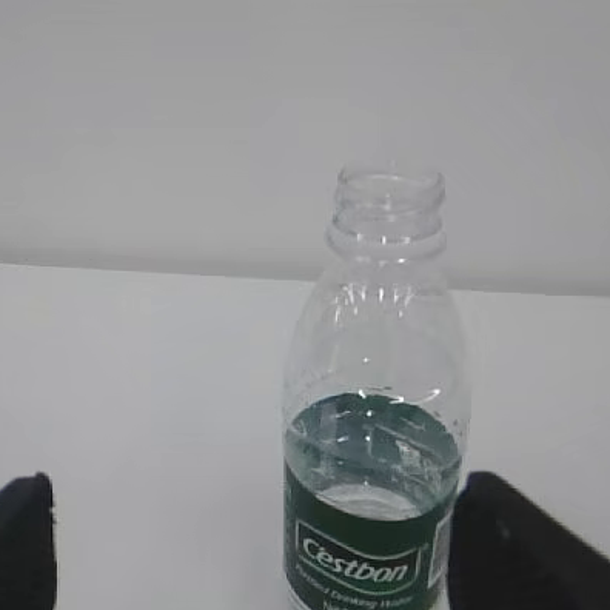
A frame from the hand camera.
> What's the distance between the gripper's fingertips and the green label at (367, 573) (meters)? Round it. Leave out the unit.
0.13
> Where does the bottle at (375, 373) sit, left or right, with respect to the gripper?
right
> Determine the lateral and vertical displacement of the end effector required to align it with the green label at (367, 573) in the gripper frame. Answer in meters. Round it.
right: 0.04, then down: 0.09
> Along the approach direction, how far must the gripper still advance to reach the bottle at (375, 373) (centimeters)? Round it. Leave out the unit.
9
